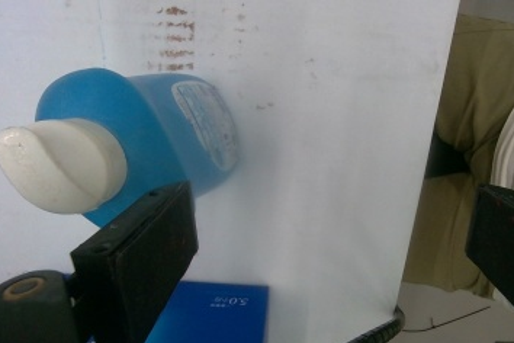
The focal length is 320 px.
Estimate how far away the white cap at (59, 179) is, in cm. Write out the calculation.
Physical size ~ 3.0 cm
Opposite edges: (59, 119), (59, 212)
Apparent size = 212 - 119 = 93 px
Depth = focal length * physical size / apparent size = 320 * 3.0 / 93 = 10.3 cm
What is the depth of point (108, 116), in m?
0.119
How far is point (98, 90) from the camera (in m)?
0.122
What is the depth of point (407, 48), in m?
0.274
